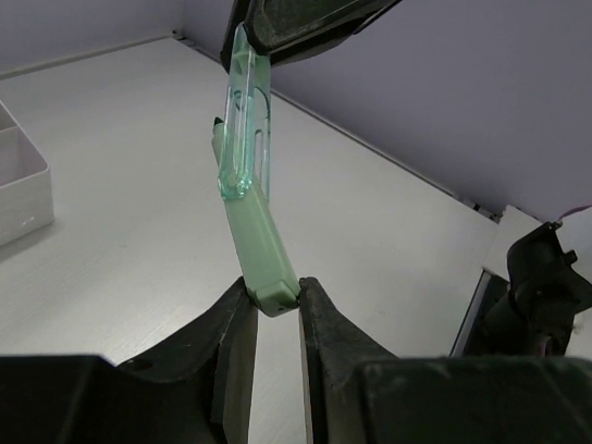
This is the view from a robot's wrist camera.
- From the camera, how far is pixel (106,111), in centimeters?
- 60.7 cm
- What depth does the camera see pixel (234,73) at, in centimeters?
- 16.1 cm
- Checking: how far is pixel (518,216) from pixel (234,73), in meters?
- 0.656 m
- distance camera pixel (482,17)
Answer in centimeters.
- 60.4 cm
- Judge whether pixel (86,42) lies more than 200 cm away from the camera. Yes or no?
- No
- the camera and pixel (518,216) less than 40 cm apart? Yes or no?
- No
